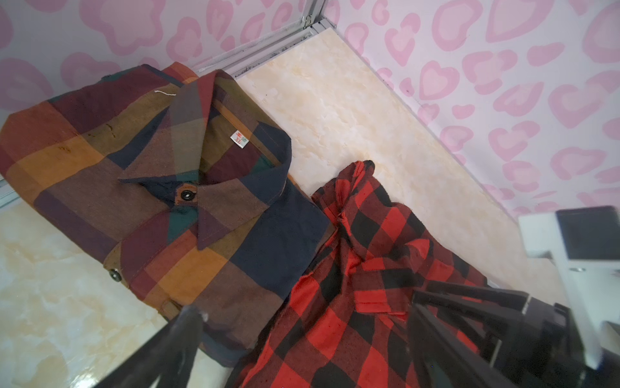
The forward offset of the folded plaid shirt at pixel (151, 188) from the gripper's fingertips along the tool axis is 5.3 in.
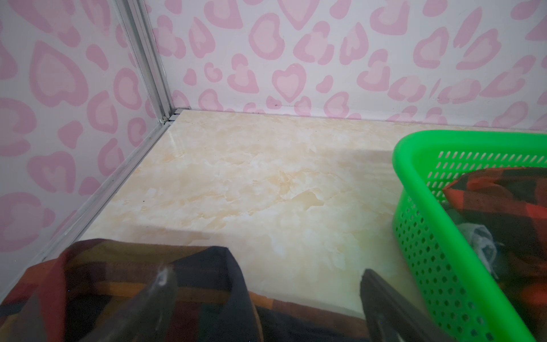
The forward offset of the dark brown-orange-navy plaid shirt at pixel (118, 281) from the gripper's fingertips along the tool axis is 1.4 in.
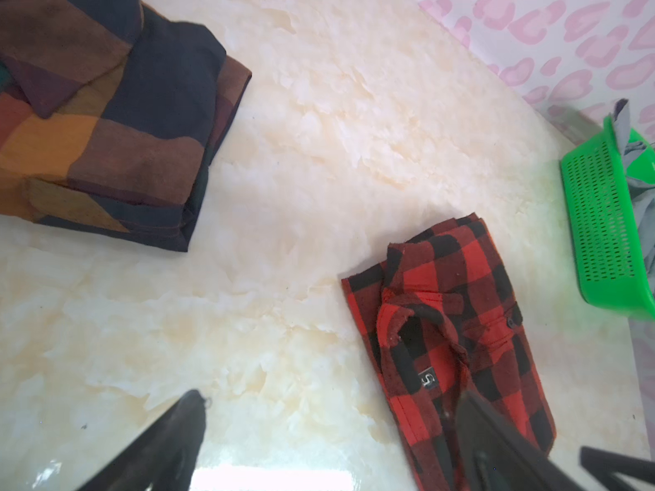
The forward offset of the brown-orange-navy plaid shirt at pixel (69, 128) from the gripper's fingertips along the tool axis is 5.3 in.
